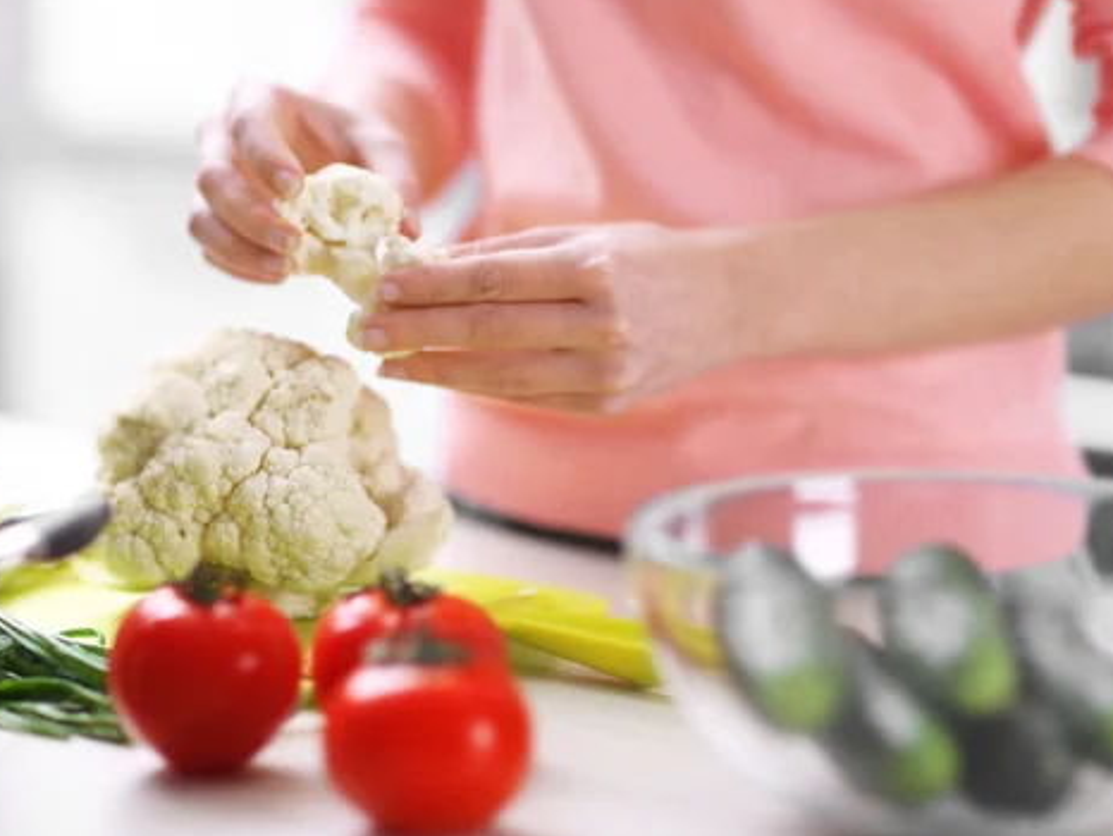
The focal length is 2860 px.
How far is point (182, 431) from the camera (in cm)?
137.0
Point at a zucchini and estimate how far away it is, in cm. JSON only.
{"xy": [782, 641], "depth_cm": 99.7}
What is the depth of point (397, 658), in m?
1.061
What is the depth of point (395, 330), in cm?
128.3
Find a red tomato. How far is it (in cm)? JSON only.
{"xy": [426, 739], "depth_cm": 103.2}
